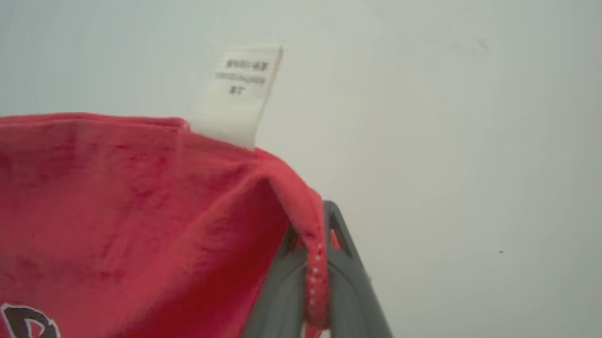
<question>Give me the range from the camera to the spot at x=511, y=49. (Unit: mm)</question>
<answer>437</answer>
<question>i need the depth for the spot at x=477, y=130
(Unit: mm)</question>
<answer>440</answer>
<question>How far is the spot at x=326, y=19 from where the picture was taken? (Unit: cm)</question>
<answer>51.6</answer>
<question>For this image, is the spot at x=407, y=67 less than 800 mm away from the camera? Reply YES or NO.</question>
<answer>YES</answer>
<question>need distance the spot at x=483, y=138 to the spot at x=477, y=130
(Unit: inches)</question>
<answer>0.5</answer>
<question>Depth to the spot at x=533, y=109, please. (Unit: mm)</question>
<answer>420</answer>
